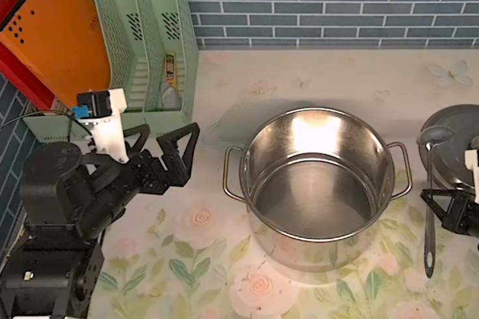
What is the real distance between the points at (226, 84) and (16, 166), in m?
0.468
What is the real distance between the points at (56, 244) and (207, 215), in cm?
45.3
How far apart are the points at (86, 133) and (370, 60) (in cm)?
79.7
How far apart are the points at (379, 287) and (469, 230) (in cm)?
20.1
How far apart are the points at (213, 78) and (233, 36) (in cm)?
13.5
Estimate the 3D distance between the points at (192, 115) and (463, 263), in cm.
63.7
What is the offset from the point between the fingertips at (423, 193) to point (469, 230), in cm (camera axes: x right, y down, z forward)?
5.0, 4.0, -9.1
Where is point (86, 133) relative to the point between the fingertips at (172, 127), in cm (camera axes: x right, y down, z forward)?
-7.0, -0.1, -11.8
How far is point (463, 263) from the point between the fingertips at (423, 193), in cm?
16.1
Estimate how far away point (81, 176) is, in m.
0.498
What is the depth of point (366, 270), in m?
0.873
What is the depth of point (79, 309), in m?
0.482
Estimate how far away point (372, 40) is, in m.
1.248
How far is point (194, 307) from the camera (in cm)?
83.2
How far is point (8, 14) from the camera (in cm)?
84.9
